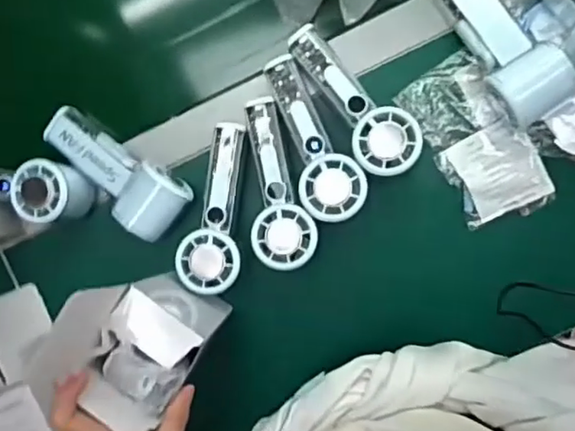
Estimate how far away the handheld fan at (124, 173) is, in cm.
57.5
